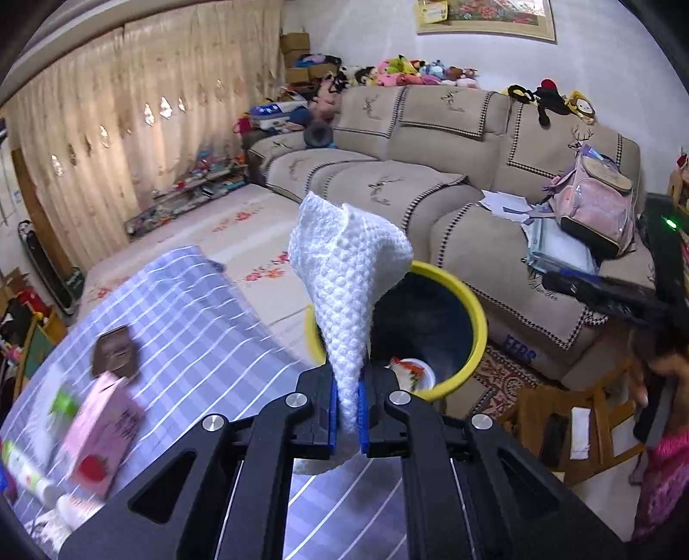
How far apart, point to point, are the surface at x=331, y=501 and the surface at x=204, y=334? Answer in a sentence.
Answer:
It comes to 21.6 cm.
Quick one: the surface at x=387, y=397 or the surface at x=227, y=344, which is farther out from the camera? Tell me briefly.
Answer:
Probably the surface at x=227, y=344.
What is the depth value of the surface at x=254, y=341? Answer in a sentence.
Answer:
Its depth is about 25.8 cm.
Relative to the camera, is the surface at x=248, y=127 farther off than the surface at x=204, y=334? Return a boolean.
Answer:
true
